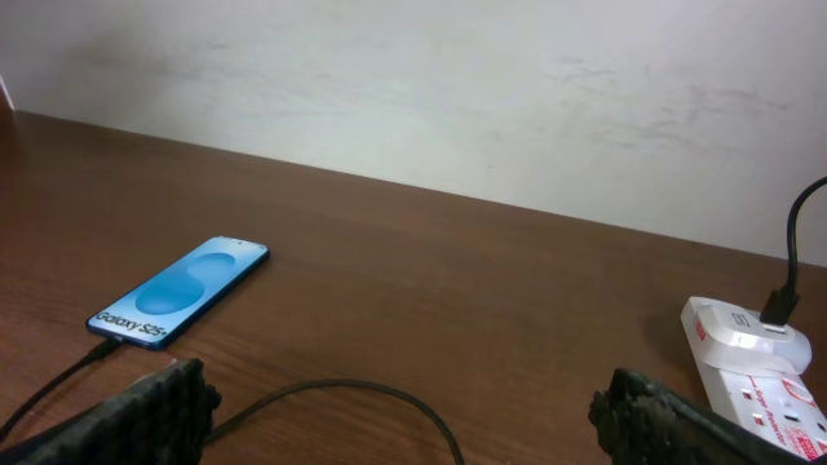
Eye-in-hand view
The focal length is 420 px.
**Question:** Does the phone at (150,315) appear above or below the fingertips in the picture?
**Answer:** Above

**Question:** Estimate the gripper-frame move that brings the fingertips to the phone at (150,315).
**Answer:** 0.218 m to the left / 0.138 m down / 0.214 m forward

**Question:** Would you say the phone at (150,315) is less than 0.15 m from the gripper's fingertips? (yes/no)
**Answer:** No

